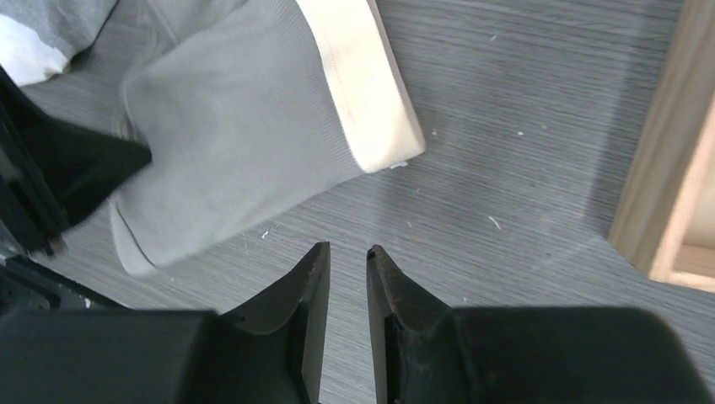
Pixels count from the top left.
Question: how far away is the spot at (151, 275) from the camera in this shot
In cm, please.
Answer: 29.7 centimetres

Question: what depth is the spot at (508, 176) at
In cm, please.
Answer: 20.0 centimetres

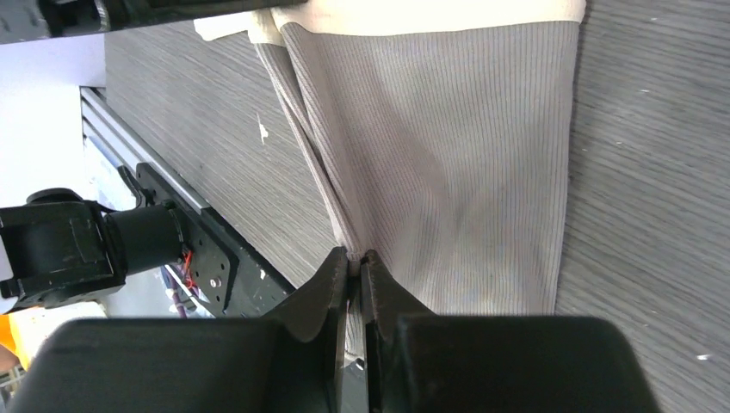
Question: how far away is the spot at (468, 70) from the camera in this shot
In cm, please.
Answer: 15.8 centimetres

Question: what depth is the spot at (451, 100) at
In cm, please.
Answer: 16.5 centimetres

